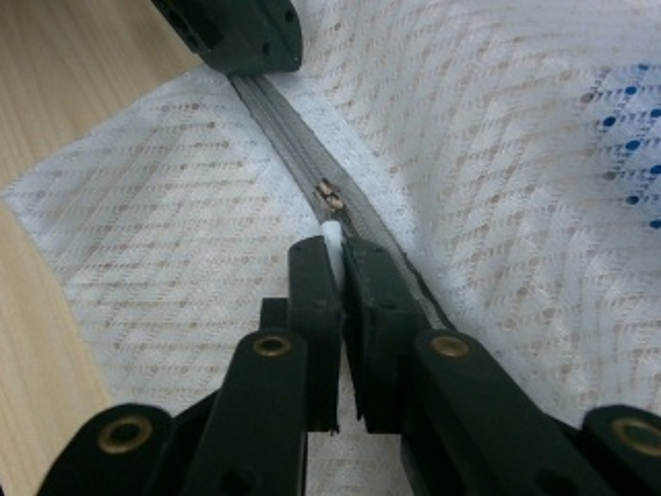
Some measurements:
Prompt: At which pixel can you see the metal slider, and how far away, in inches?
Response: x=329, y=197, 4.6 inches

